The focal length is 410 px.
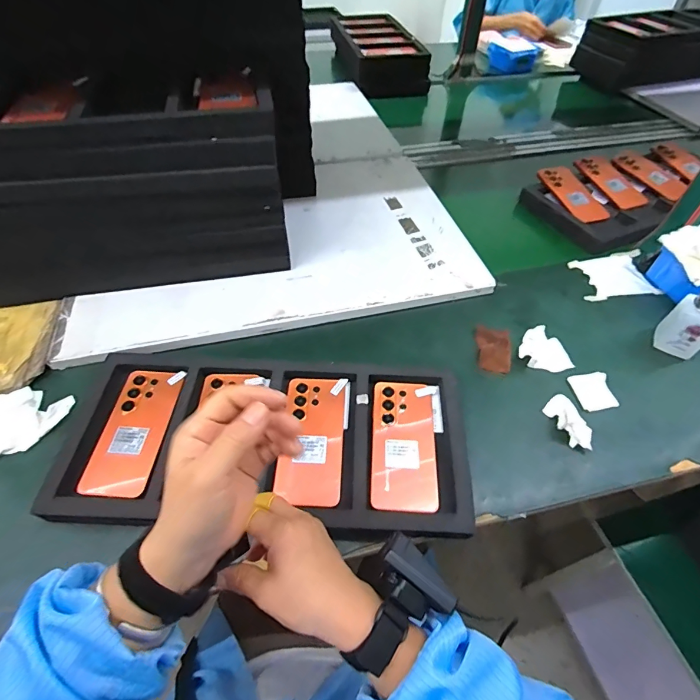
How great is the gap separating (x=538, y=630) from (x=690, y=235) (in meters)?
0.984

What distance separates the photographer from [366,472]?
48.9 cm

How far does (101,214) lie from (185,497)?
0.487 metres

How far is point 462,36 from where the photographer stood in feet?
4.173

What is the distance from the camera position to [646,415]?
566mm

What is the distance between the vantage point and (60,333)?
23.99 inches

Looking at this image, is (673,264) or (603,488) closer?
(603,488)

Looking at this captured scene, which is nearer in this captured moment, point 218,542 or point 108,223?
point 218,542

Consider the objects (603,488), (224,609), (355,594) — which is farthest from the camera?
(224,609)

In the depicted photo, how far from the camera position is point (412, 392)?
1.833ft

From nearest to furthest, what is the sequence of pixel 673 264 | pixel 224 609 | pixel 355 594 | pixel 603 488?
1. pixel 355 594
2. pixel 603 488
3. pixel 224 609
4. pixel 673 264

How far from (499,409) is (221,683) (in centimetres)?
47.1

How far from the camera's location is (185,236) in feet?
2.107

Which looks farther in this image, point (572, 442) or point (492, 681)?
point (572, 442)

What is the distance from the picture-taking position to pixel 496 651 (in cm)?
32.2

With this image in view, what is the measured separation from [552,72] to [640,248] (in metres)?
1.058

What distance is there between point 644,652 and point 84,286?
4.382 feet

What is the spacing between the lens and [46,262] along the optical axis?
60.9 centimetres

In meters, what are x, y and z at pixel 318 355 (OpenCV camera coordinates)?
(-0.046, 0.007, 0.596)

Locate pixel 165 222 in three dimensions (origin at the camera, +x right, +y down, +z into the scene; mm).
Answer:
(-278, -192, 617)

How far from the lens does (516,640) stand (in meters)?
1.055

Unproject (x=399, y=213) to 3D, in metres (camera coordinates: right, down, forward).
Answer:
(0.099, -0.274, 0.817)

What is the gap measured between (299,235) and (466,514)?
541 mm
